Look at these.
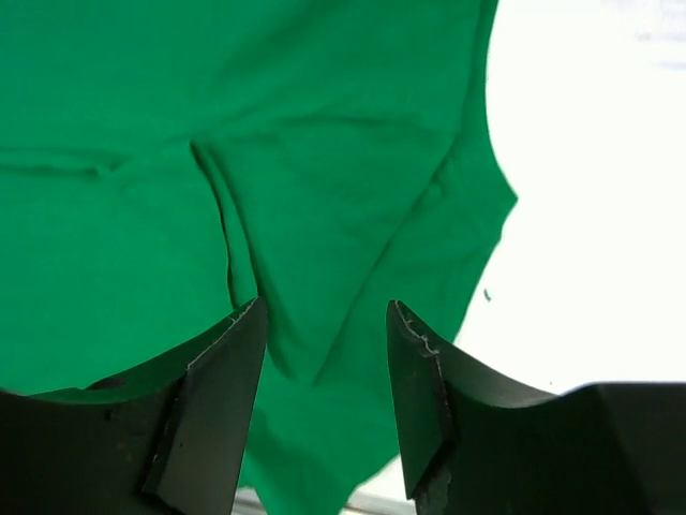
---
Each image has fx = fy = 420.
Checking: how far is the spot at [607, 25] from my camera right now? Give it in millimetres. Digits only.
189

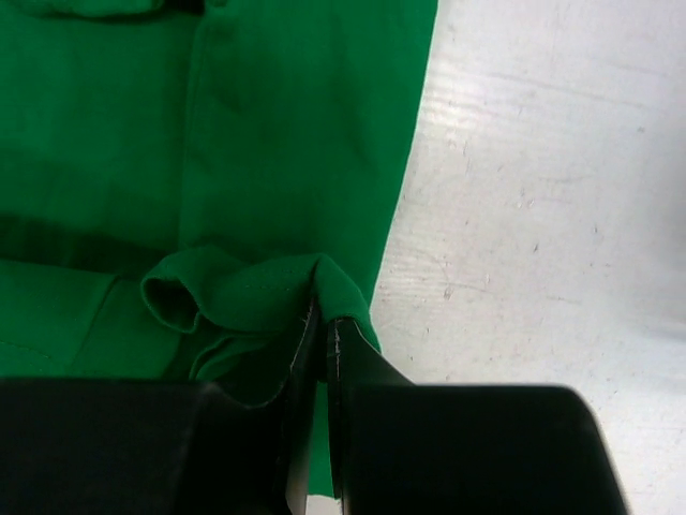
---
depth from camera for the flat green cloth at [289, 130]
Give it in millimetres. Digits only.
165

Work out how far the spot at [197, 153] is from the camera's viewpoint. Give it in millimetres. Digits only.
166

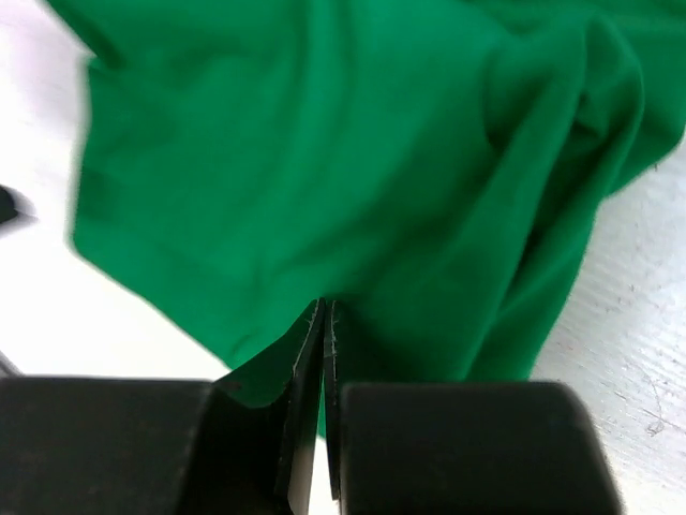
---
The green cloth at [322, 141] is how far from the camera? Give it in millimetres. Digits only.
162

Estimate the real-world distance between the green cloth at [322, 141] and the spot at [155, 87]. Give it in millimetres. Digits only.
94

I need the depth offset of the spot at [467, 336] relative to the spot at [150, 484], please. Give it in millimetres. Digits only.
109

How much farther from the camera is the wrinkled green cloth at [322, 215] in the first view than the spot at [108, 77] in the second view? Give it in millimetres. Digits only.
76

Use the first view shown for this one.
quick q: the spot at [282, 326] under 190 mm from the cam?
No

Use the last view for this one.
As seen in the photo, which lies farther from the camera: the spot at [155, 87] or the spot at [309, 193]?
spot at [155, 87]

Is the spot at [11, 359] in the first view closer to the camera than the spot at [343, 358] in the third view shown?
No

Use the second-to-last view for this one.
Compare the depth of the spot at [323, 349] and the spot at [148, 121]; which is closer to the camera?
spot at [323, 349]

